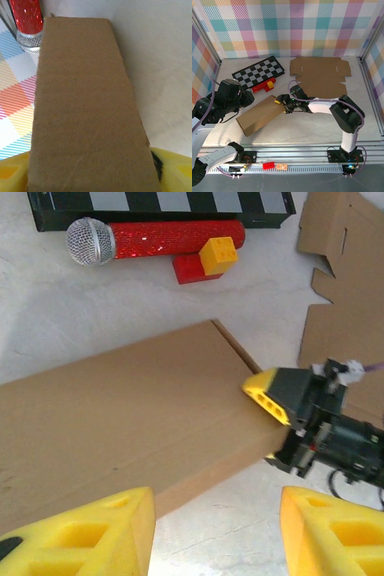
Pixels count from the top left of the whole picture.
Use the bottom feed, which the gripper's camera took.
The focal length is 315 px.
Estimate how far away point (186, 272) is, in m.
0.407
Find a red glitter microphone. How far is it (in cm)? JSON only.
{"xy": [172, 238], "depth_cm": 38.4}
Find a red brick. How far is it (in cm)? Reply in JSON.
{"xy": [192, 270], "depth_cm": 41.0}
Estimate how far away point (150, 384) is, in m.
0.315
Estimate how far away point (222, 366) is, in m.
0.345
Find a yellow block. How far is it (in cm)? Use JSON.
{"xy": [217, 252], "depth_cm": 38.6}
